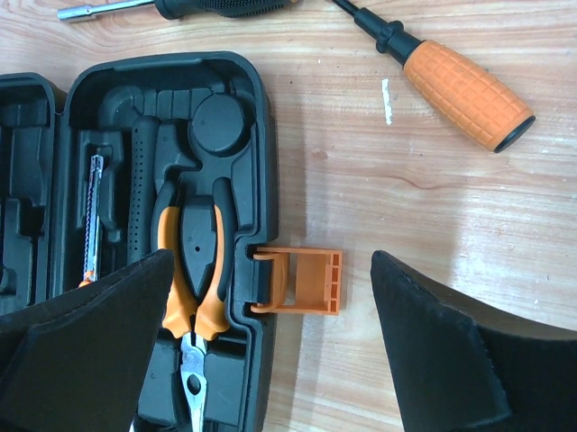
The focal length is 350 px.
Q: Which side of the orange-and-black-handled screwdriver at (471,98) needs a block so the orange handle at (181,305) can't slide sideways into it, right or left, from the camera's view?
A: left
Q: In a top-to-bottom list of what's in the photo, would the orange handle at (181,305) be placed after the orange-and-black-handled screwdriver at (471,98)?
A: yes
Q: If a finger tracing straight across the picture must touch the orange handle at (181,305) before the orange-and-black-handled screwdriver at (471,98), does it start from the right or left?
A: left
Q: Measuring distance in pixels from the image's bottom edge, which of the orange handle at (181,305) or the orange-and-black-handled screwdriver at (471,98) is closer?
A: the orange handle
